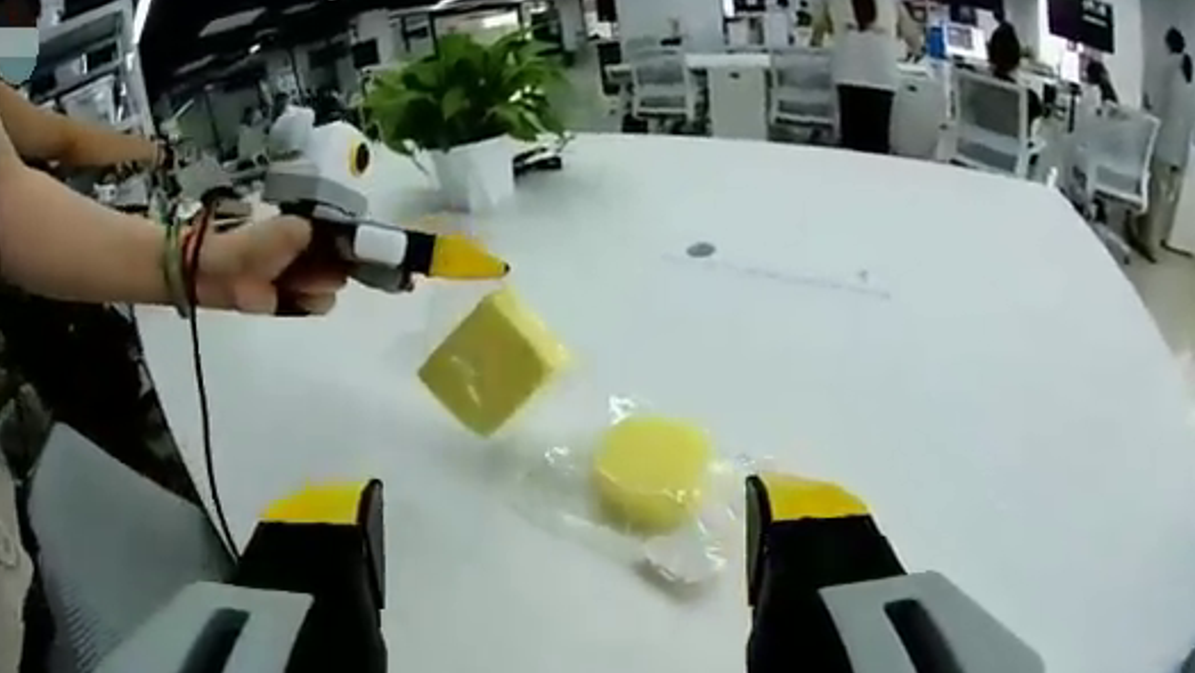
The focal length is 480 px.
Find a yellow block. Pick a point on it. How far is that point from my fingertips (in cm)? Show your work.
Where the fingertips would meet: at (605, 469), depth ≈ 12.8 cm
Yellow block: at (486, 370), depth ≈ 30.9 cm
Forward = object depth − fingertip depth = 30.9 − 12.8 = 18.1 cm
Right of the fingertips ≈ -6.3 cm
Down from the fingertips ≈ 0.9 cm
Total distance = √(forward² + right² + down²) = √(18.1² + (-6.3)² + 0.9²) = 19.2 cm
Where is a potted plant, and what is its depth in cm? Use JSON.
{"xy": [466, 99], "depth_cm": 73.7}
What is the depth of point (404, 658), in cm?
20.8
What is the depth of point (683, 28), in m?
5.12
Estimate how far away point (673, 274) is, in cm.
56.6
